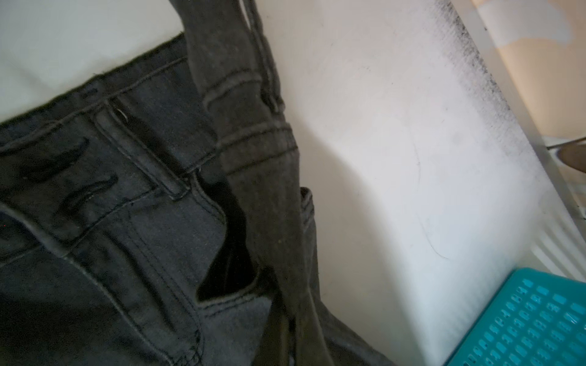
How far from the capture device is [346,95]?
0.154 m

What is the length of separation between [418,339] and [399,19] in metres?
0.307

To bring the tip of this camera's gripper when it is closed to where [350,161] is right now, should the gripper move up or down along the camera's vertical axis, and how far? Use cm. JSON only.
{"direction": "up", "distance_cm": 6.6}

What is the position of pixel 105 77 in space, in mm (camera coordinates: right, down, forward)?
(-102, -53, 111)

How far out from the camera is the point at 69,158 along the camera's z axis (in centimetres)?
11.4

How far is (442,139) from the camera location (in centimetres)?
18.5

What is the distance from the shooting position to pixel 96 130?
0.115m

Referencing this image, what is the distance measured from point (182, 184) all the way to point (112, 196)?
0.040 m

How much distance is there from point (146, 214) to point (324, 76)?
14.8 centimetres

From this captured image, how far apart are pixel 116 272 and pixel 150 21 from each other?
145mm

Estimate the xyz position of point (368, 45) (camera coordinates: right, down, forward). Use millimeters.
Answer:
(56, -93, 150)

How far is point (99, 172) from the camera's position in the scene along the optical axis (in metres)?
0.119

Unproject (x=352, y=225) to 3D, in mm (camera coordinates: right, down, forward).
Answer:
(53, 36, 181)

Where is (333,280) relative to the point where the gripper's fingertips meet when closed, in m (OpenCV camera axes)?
(0.039, 0.035, 0.096)

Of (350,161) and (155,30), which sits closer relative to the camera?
(155,30)

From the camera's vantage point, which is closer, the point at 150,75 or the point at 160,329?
the point at 150,75

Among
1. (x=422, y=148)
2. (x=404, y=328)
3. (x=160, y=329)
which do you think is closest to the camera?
(x=160, y=329)

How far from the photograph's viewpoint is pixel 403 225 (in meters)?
0.195

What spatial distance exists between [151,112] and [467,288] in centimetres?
35.0

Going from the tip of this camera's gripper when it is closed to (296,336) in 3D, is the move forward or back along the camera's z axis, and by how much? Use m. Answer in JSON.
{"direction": "back", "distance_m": 0.028}

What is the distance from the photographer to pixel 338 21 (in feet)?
0.464

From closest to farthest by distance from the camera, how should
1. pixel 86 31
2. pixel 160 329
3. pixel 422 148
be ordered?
1. pixel 86 31
2. pixel 160 329
3. pixel 422 148

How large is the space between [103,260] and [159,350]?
0.243 ft

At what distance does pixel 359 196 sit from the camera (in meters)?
0.176

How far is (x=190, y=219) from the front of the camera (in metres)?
0.136

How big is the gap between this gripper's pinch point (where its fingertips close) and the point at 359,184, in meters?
0.110

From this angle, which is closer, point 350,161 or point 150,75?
point 150,75
